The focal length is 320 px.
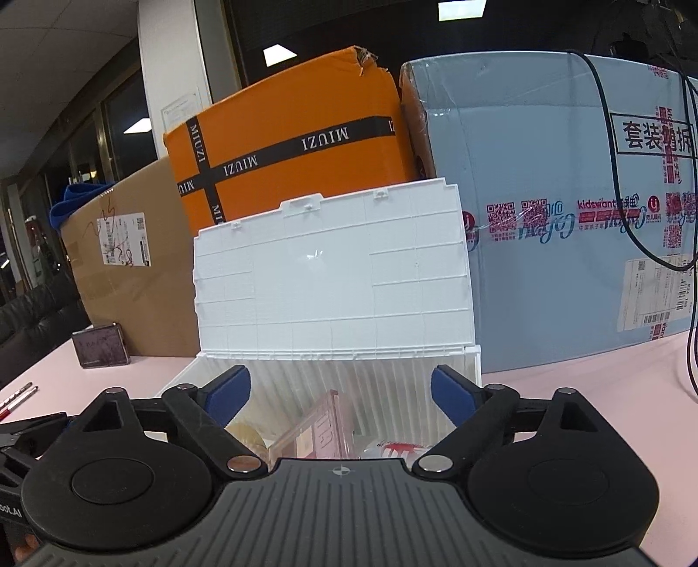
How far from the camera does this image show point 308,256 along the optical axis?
8.35 inches

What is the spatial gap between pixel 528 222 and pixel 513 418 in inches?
7.83

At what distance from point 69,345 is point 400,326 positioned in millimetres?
928

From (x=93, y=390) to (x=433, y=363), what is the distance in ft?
1.752

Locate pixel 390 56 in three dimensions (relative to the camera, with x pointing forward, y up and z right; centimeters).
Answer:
(251.1, 225.9, 49.8)

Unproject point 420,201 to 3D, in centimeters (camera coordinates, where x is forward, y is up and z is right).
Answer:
(18.4, 5.3, 4.9)

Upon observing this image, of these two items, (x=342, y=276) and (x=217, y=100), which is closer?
(x=342, y=276)

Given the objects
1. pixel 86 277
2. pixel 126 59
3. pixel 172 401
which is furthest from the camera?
pixel 126 59

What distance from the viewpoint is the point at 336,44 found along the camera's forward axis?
7.576ft

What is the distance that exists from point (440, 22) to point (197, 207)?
3.415 m

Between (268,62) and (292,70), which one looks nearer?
(292,70)

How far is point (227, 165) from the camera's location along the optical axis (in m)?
0.243

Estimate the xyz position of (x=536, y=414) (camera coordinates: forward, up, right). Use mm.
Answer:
(74, -34, 55)

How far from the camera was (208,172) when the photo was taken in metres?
0.254

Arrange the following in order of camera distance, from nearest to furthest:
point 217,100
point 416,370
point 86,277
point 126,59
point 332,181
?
1. point 416,370
2. point 332,181
3. point 86,277
4. point 217,100
5. point 126,59

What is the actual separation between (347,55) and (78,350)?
67.0 cm

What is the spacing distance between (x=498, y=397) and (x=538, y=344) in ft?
0.727

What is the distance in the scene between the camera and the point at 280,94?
201mm

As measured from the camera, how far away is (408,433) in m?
0.210

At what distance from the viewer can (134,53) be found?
5.952ft

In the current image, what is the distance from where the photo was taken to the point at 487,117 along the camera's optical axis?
0.658 ft

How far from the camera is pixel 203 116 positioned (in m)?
0.230

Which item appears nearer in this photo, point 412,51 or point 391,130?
point 391,130
